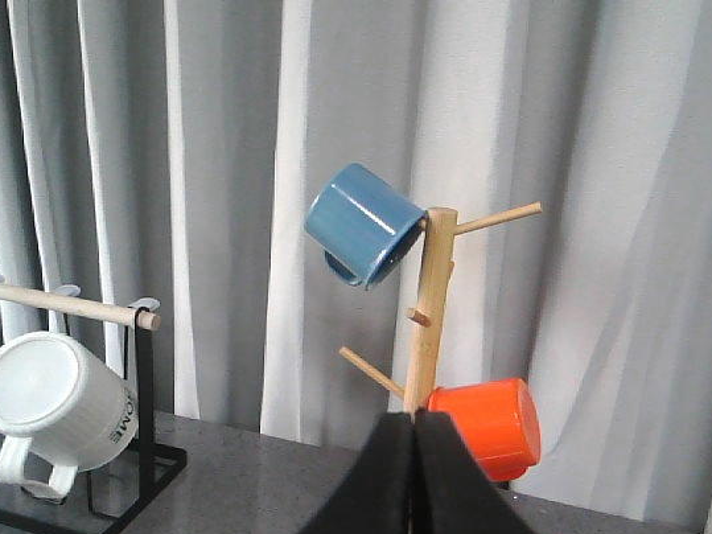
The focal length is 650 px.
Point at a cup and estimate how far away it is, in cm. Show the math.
Pixel: (64, 409)
Edges: (65, 336), (65, 496)
Size in the image = 496 - 336 = 160 px
Actual size: about 12.2 cm
Distance from the camera = focal length * actual size / size in the image = 650 * 12.2 / 160 = 49.6 cm
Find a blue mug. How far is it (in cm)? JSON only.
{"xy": [363, 224], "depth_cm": 45.3}
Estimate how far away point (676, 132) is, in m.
0.502
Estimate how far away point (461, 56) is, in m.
0.531
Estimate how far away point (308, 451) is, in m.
0.671
